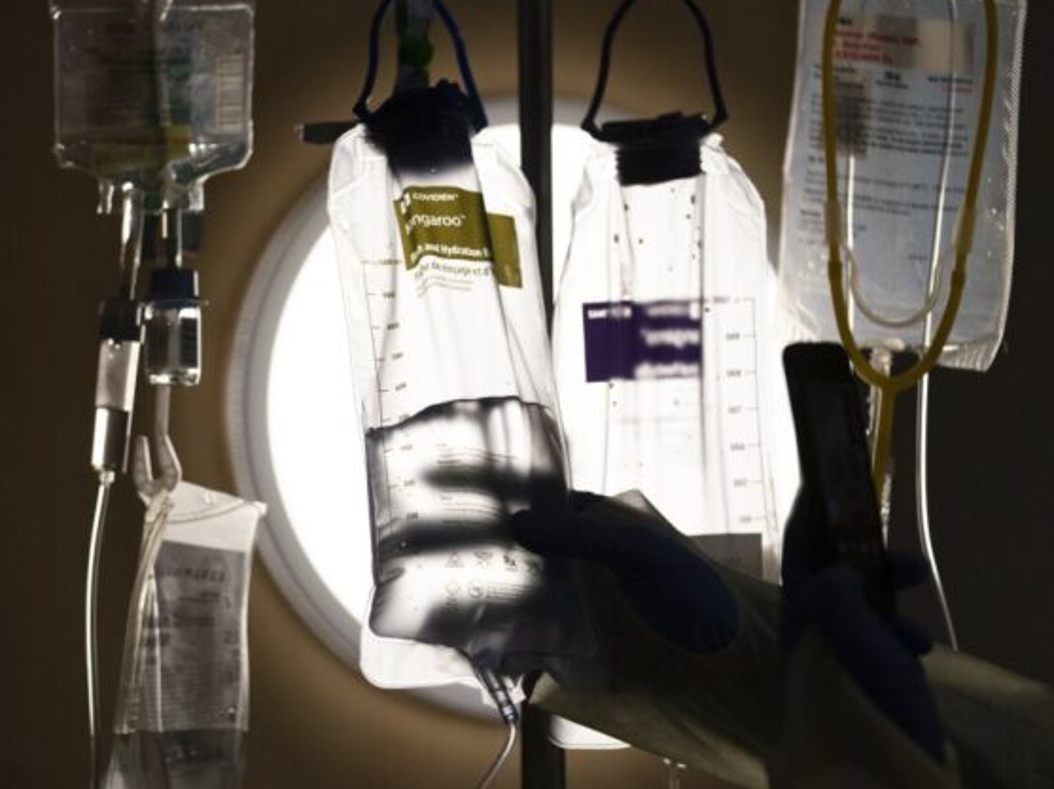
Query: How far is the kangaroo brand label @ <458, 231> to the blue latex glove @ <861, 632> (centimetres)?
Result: around 28.7 centimetres
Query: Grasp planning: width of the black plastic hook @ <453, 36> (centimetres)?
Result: around 7.2 centimetres
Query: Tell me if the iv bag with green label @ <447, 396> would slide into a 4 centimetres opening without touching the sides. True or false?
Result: false
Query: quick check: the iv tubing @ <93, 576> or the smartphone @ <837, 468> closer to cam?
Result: the smartphone
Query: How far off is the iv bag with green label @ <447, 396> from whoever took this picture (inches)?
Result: around 50.4 inches
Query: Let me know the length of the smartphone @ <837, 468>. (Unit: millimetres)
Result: around 140 millimetres
